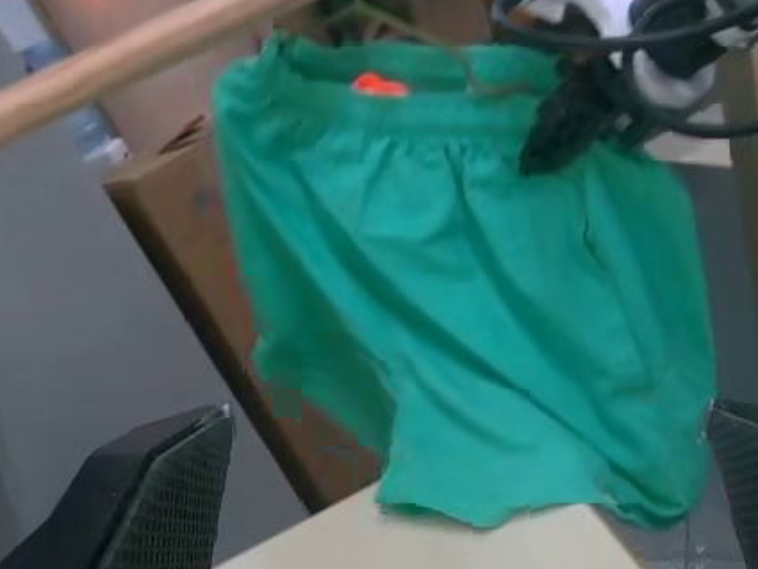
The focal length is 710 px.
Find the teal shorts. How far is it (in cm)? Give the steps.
Pixel: (450, 289)
Endpoints: (461, 48), (466, 523)
Size in pixels = sqrt((466 - 461)^2 + (523 - 48)^2) = 475 px
Real size: about 30.8 cm
Distance from the camera = focal length * real size / size in pixels = 710 * 30.8 / 475 = 46.0 cm
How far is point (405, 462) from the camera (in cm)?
47.1
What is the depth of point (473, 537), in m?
0.425
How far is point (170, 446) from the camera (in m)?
0.084
